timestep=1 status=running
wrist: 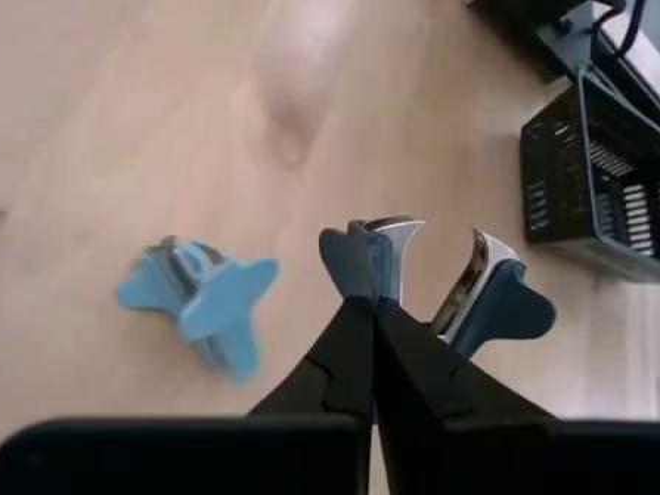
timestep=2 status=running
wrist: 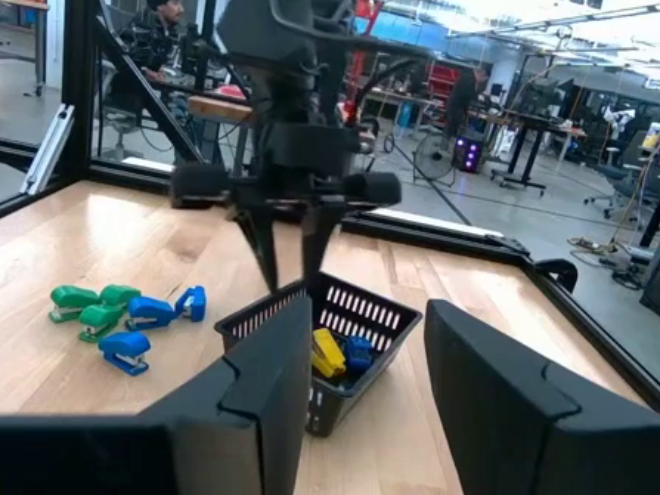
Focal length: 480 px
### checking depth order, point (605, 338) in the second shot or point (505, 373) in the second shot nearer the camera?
Of the two, point (605, 338) in the second shot and point (505, 373) in the second shot, the one nearest the camera is point (505, 373) in the second shot.

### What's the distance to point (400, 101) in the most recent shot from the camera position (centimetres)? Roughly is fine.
The range from the camera to point (400, 101) in the most recent shot is 454 centimetres.

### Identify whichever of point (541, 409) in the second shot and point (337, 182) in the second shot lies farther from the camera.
For point (541, 409) in the second shot versus point (337, 182) in the second shot, the deeper object is point (337, 182) in the second shot.

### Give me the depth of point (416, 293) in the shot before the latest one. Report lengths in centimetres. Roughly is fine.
The range from the camera to point (416, 293) in the shot before the latest one is 25 centimetres.

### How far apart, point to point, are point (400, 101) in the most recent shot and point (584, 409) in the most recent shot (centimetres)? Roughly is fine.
From point (400, 101) in the most recent shot to point (584, 409) in the most recent shot it is 475 centimetres.

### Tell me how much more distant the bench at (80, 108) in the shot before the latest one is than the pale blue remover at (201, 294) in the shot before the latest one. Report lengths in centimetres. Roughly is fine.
Subtracting the depth of the pale blue remover at (201, 294) in the shot before the latest one from that of the bench at (80, 108) in the shot before the latest one gives 3 centimetres.

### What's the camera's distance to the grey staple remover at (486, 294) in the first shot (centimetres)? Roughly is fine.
The scene depth at the grey staple remover at (486, 294) in the first shot is 13 centimetres.

